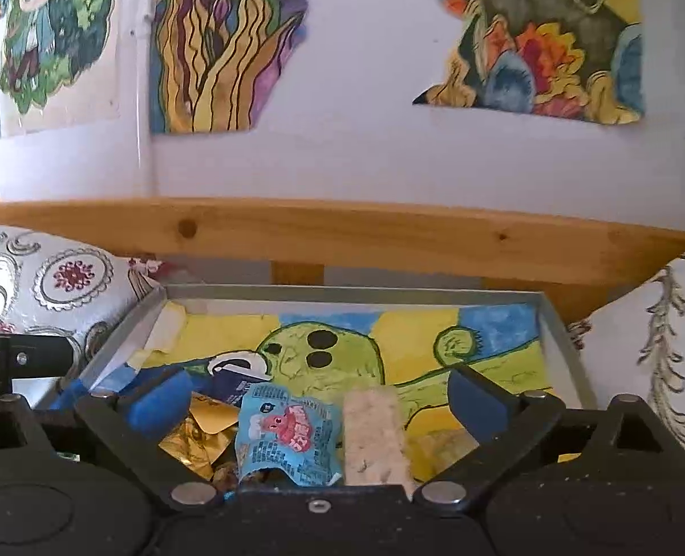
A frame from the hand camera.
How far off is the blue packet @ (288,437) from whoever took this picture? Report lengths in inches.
9.0 inches

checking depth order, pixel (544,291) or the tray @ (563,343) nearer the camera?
the tray @ (563,343)

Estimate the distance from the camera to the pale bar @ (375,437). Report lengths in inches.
8.9 inches

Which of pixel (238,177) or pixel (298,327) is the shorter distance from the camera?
pixel (298,327)

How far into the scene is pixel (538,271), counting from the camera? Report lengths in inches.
13.2 inches

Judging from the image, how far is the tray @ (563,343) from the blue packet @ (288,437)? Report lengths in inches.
8.1 inches

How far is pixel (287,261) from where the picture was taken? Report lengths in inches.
15.0 inches

